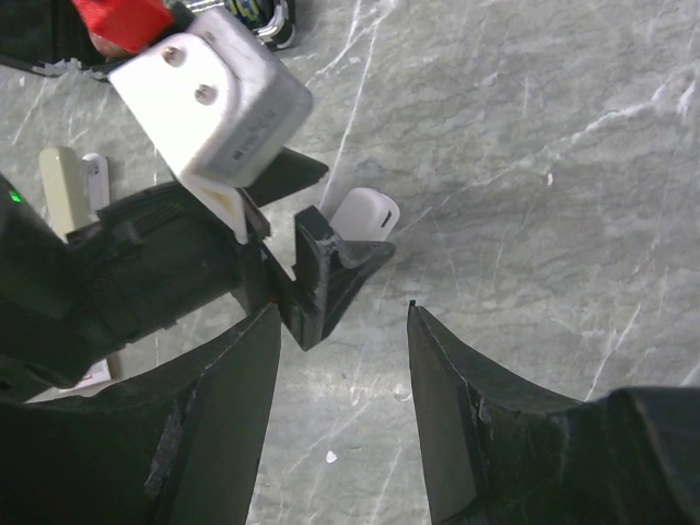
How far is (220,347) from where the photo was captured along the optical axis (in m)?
0.101

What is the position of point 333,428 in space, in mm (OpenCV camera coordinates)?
(-20, 133, 338)

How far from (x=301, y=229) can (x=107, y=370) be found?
33.2 centimetres

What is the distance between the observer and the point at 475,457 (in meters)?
0.062

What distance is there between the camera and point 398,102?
32.7 cm

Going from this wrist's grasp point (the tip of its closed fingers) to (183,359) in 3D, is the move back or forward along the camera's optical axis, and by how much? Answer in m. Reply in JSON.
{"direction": "back", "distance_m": 0.054}

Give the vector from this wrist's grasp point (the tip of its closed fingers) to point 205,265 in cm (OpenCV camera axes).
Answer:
(-6.2, -1.6, 4.0)

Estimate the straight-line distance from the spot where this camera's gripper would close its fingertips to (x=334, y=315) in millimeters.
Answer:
100

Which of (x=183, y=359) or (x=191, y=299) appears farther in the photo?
(x=191, y=299)

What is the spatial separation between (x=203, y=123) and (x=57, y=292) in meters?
0.074

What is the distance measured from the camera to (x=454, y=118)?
31.4 cm

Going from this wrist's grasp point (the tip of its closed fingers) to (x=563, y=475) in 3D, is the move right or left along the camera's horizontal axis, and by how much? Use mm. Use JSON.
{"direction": "right", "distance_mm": 26}

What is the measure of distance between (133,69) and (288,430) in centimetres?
29.5

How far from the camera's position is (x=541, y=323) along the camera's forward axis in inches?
11.51

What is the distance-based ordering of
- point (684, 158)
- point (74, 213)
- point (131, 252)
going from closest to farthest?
point (131, 252) < point (684, 158) < point (74, 213)

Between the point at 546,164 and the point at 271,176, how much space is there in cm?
18.5

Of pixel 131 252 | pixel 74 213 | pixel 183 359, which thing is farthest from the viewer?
pixel 74 213

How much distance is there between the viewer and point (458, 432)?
0.072m

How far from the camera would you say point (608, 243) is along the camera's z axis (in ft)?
0.920

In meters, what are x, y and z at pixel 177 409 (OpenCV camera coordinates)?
(-0.028, 0.023, 0.067)

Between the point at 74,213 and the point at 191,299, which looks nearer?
the point at 191,299

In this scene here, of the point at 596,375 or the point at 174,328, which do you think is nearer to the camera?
the point at 596,375

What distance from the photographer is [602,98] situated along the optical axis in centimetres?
28.3

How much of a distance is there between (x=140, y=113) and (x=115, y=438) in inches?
4.37

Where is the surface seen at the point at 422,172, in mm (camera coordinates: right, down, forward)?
(48, -66, 320)

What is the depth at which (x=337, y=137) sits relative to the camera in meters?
0.343

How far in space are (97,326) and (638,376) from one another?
30.6cm
